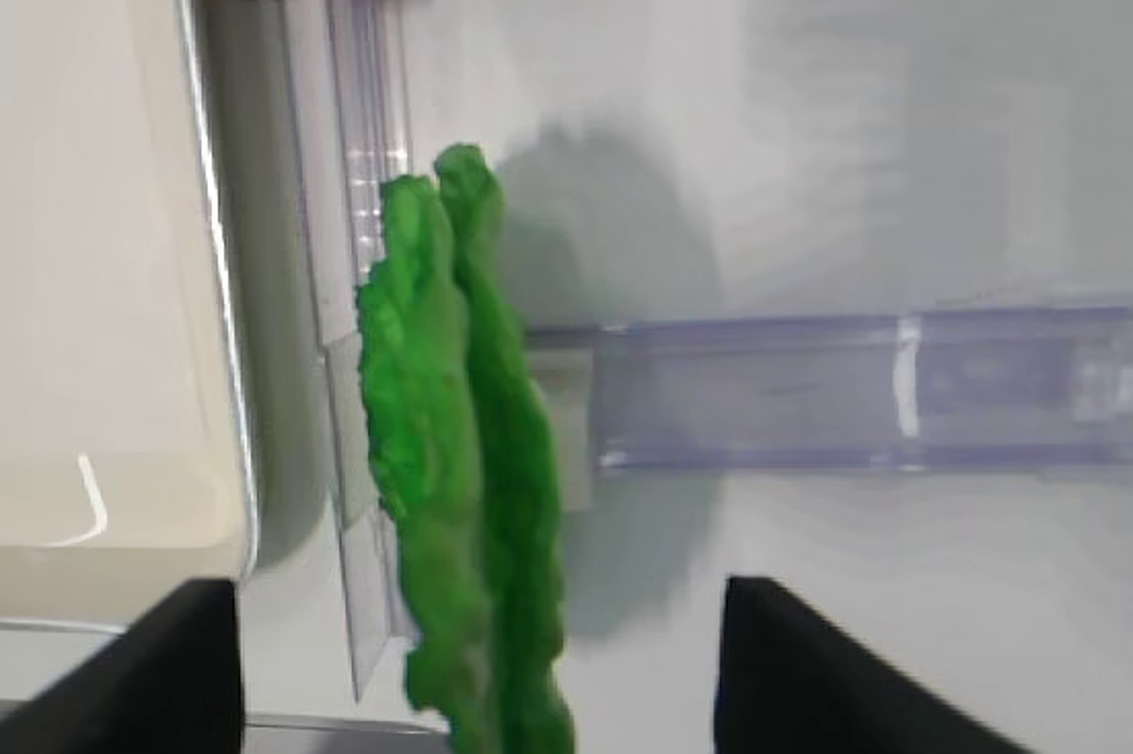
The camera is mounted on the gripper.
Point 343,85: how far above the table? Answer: 0.0 centimeters
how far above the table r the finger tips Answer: 11.1 centimeters
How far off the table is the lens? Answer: 21.8 centimeters
